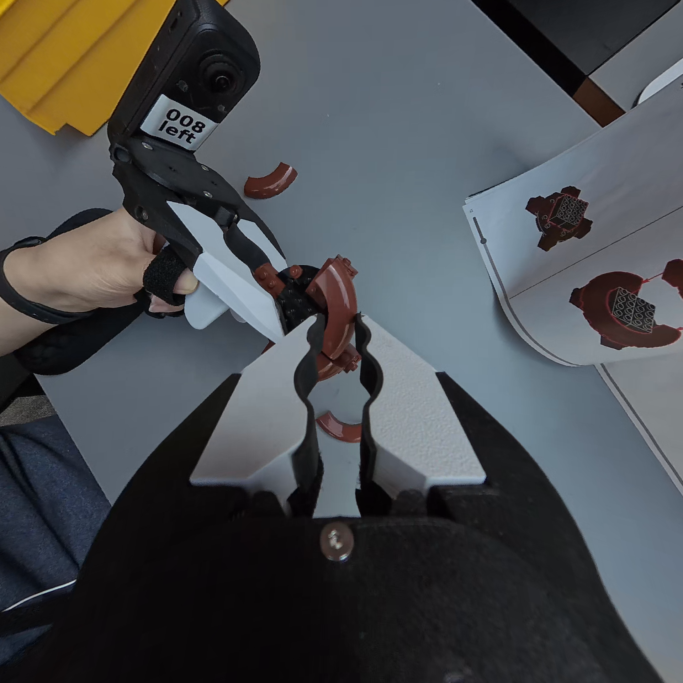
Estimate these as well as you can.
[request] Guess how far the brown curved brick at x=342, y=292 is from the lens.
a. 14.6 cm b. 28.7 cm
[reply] a
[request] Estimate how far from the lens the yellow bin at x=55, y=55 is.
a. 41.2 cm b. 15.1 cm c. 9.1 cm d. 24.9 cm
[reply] d
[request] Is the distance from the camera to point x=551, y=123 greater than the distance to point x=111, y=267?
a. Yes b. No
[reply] a
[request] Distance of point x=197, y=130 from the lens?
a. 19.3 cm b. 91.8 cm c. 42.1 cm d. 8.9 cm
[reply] a
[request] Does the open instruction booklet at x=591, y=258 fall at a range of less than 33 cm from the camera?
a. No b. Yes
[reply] b
